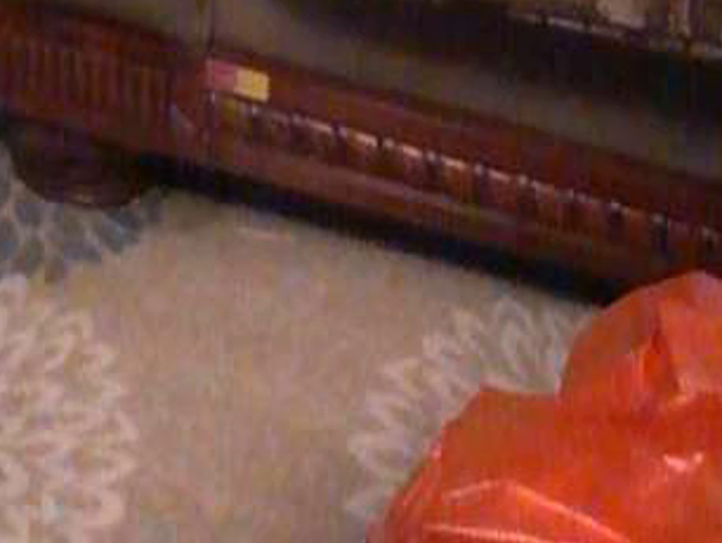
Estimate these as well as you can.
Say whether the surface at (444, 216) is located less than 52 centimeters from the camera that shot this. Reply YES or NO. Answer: NO
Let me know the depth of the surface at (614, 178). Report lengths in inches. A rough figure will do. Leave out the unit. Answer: 26
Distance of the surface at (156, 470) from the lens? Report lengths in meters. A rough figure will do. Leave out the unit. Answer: 0.58
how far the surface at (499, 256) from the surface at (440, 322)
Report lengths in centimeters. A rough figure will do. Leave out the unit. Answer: 12
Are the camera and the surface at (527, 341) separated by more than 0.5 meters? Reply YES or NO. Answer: YES
